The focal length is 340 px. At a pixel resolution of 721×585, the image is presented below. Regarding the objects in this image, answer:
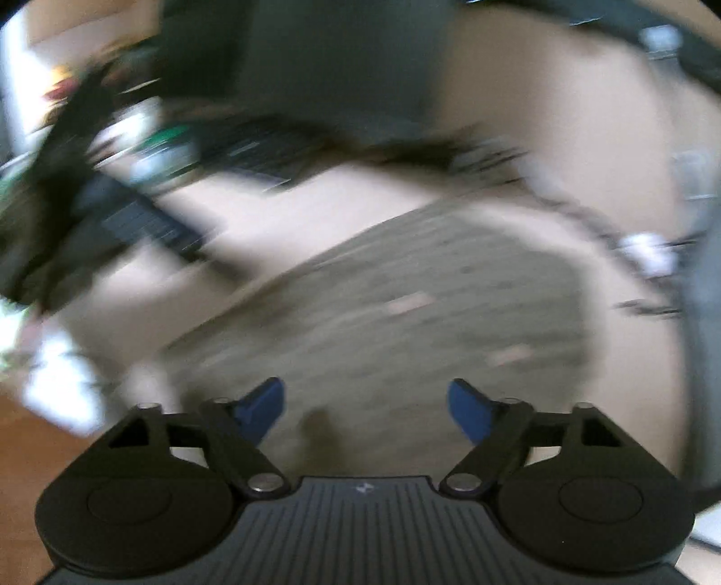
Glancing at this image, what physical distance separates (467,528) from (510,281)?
27.9cm

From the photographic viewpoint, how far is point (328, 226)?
336mm

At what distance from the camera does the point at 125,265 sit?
278 millimetres

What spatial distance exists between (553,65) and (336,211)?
1.219ft

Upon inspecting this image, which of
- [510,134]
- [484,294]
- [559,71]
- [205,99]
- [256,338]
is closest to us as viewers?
[256,338]

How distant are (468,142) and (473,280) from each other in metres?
0.230

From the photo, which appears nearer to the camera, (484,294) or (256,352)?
(256,352)

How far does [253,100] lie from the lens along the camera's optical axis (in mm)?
435

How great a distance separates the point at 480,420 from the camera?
0.336 feet

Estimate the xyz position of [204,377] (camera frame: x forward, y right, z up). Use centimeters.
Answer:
(20.2, -10.8, -4.8)

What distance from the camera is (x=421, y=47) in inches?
10.52

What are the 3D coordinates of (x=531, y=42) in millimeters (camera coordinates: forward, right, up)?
(320, 228, 368)

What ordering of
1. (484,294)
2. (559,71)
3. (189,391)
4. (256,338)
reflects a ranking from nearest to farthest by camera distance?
(189,391) < (256,338) < (484,294) < (559,71)

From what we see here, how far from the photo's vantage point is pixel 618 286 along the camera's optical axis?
0.984 ft

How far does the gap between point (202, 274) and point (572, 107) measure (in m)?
0.501

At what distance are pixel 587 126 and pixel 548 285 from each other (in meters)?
0.269

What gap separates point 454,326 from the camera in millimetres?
248

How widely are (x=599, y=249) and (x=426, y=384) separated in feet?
1.032

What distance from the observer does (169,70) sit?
508mm

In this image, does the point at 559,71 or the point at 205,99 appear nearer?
the point at 559,71

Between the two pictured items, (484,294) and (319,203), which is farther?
(319,203)

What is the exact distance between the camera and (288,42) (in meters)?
0.346

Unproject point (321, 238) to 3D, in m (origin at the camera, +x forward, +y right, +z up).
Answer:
(0.319, -0.045, 0.065)
